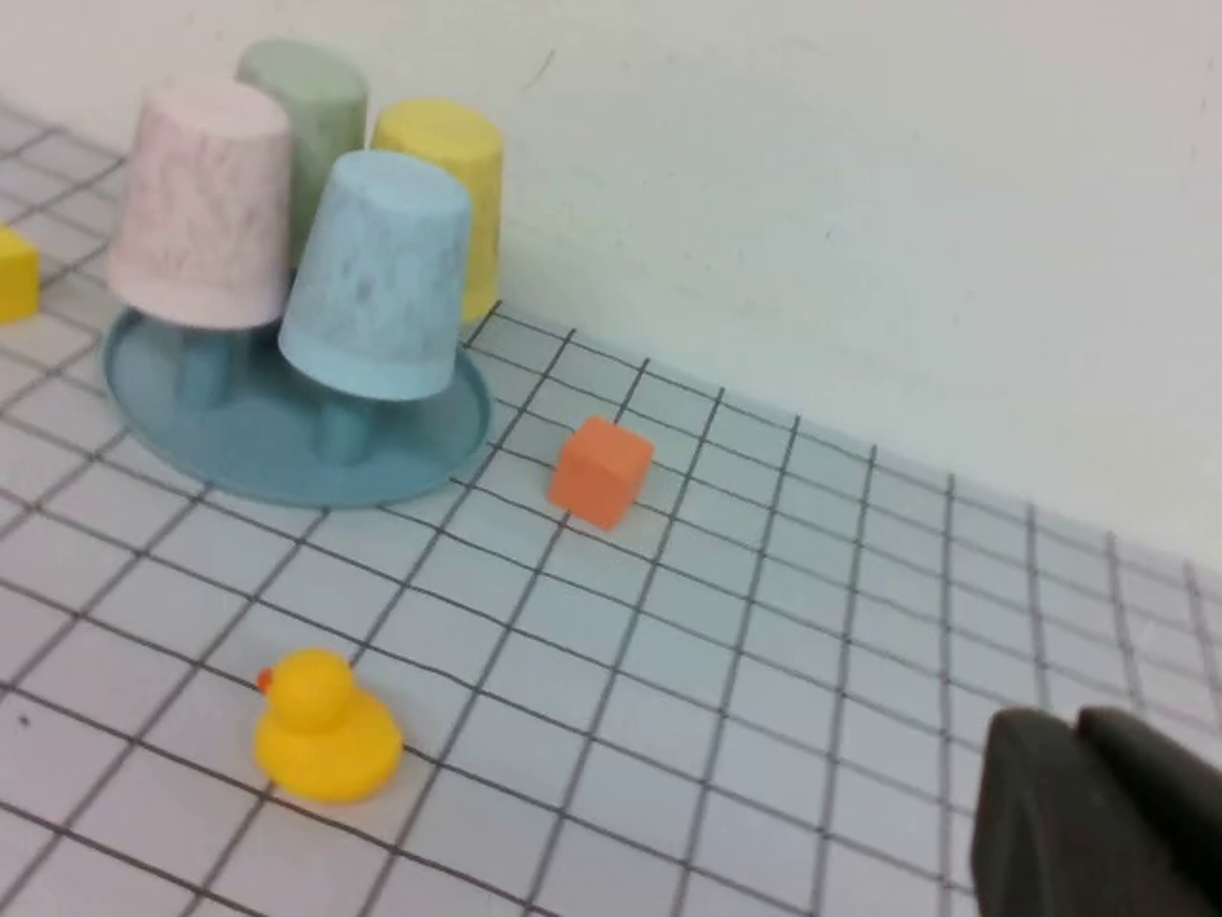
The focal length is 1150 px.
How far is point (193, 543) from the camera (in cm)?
46.0
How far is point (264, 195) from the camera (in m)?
0.455
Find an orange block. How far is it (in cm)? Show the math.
Location: (604, 457)
Edge pixels: (577, 516), (620, 429)
Apparent size = sqrt((620 - 577)^2 + (516 - 429)^2) = 97 px
True size: about 4.6 cm
Distance from the camera = focal length * true size / apparent size = 1150 * 4.6 / 97 = 54.5 cm
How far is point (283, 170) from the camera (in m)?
0.461
